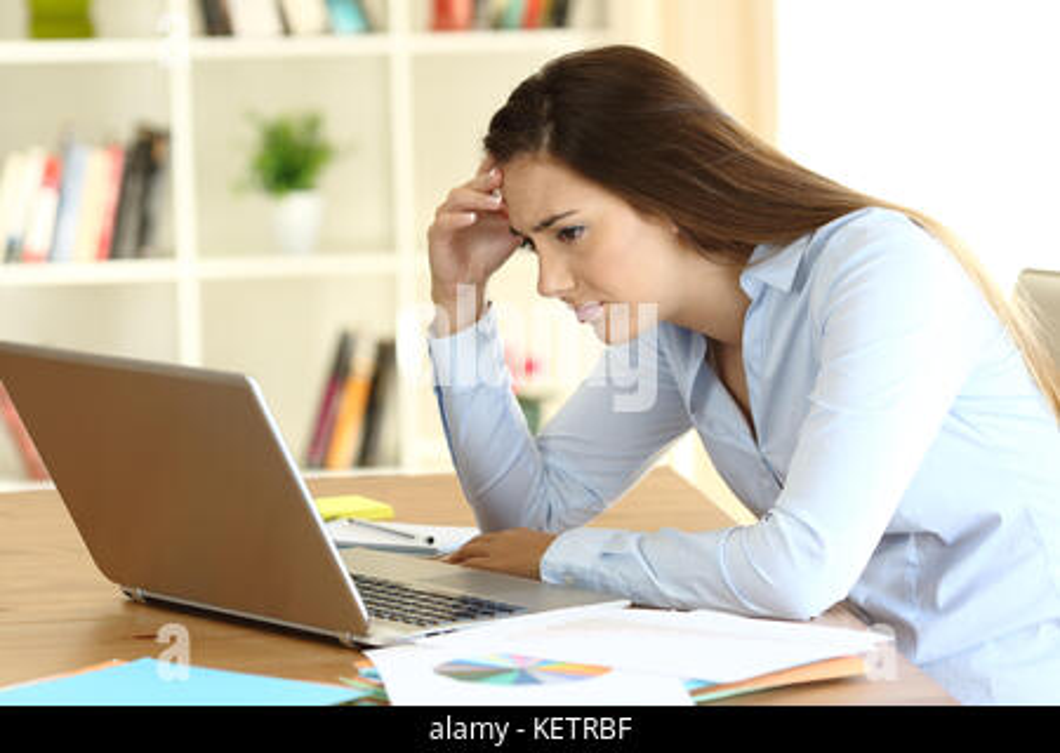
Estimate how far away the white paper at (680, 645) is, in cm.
228.1
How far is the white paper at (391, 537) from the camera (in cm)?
318.4
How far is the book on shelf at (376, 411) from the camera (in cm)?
725.4
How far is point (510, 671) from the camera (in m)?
2.07
